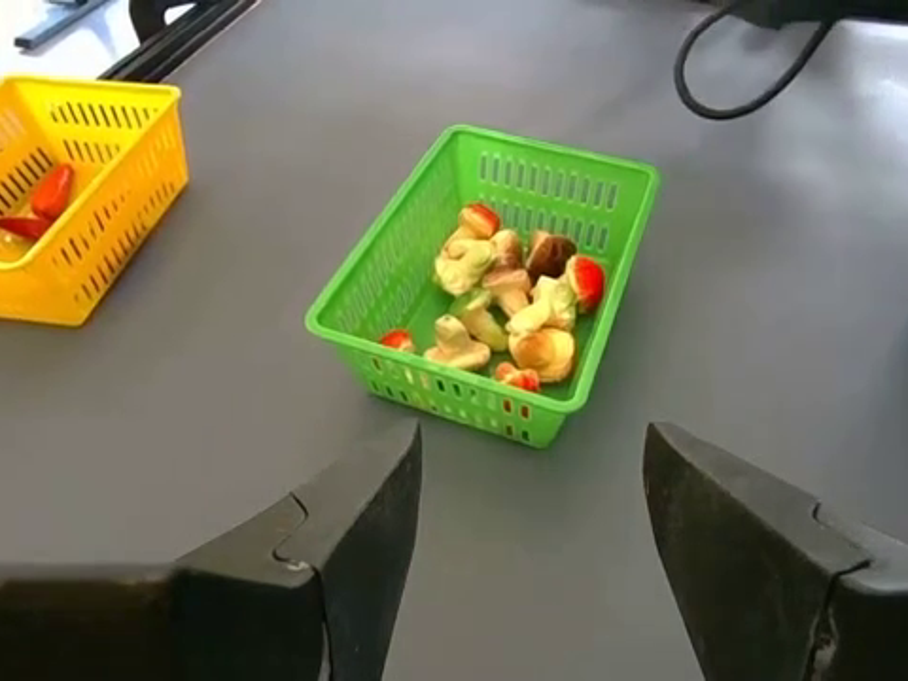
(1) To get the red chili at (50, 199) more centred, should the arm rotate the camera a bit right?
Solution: No
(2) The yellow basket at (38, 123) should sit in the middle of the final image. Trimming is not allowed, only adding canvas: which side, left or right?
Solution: Left
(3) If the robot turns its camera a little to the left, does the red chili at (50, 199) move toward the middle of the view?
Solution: Yes
